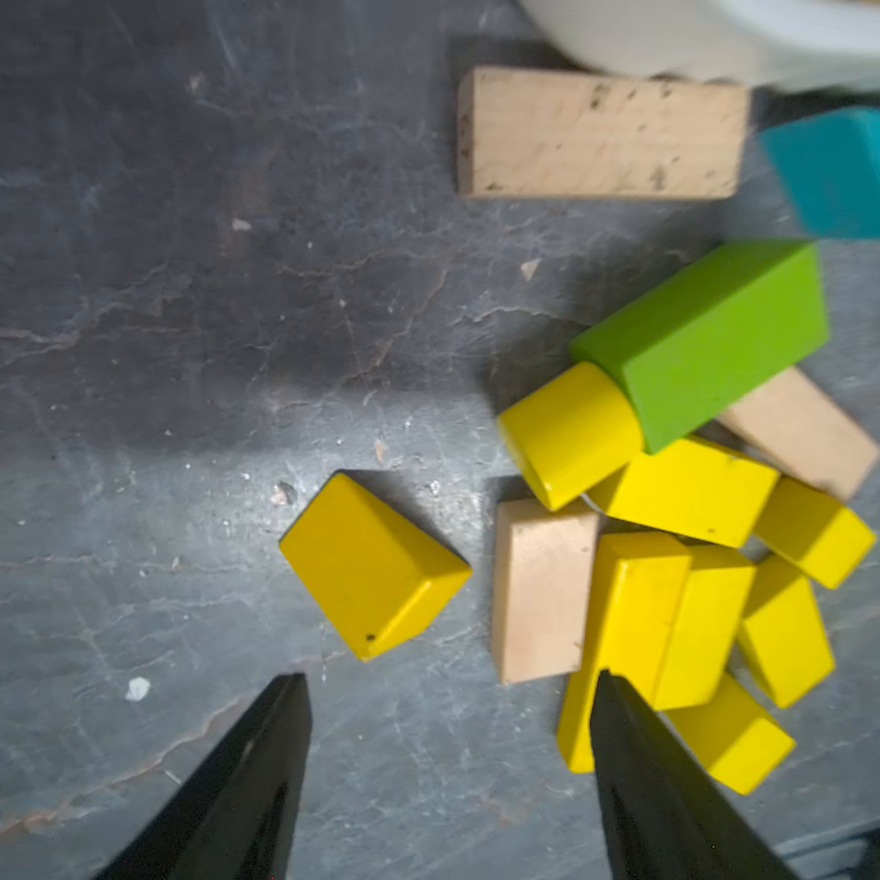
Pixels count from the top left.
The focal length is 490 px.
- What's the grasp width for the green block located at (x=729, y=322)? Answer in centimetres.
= 3.7
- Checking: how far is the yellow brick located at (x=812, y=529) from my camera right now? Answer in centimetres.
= 17.3
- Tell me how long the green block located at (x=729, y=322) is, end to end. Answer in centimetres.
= 5.9
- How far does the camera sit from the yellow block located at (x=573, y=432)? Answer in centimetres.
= 13.0
